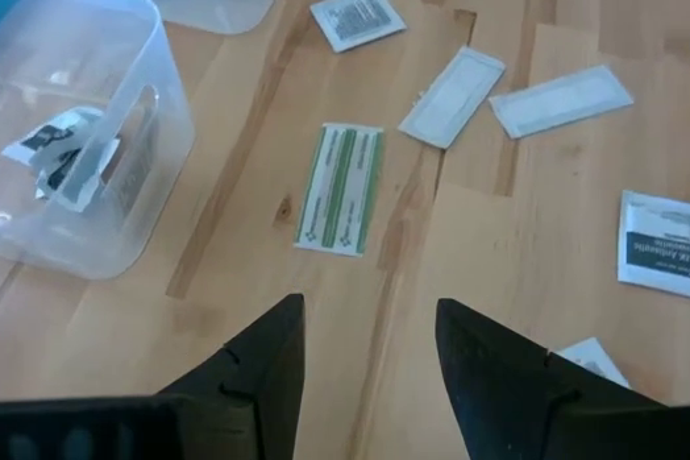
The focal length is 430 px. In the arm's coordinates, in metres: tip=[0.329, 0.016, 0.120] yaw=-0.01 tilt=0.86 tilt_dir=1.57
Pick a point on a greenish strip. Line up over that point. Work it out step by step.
Greenish strip: pixel (343, 204)
Going straight down, the gripper lands at: (360, 393)
Gap right in the image ≈ -0.008 m
Gap up in the image ≈ 0.105 m
Image right, in the arm's axes = (cos(yaw), sin(yaw)) = (cos(-0.01), sin(-0.01)) = (1.000, -0.010)
Image up, in the arm's axes = (-sin(yaw), cos(yaw)) = (0.010, 1.000)
Move = gap right × image right + gap up × image up = -0.008 × (1.000, -0.010) + 0.105 × (0.010, 1.000) = (-0.007, 0.105) m
Target = tip + move = (0.329, 0.016) + (-0.007, 0.105) = (0.322, 0.121) m
Distance to move = √((-0.007)² + 0.105²) = 0.105 m
Already lined up (within 0.02 m)? 0.105 ≥ 0.02, so no
